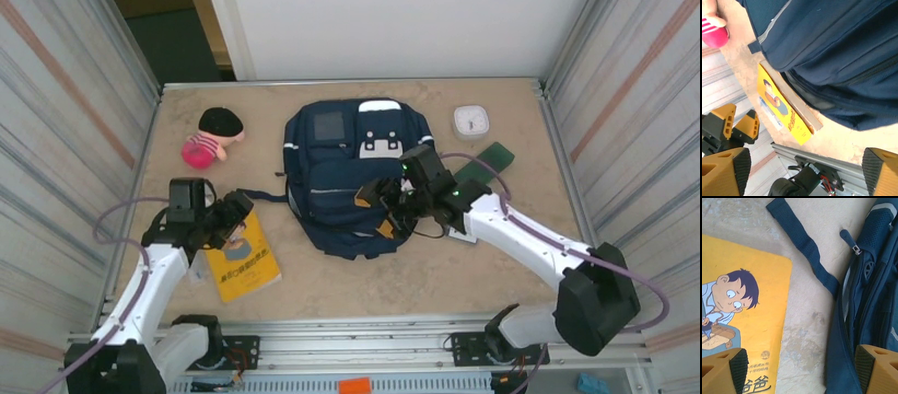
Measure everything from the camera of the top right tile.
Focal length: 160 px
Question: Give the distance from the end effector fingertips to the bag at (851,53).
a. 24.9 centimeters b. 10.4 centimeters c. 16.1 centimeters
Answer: b

